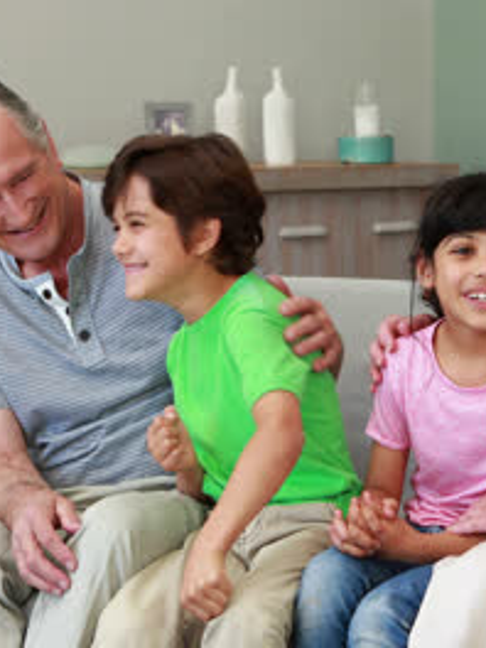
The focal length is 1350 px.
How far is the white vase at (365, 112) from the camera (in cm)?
439.5
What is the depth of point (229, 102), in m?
4.246
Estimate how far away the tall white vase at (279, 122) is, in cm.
426.2
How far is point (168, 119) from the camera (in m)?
4.402
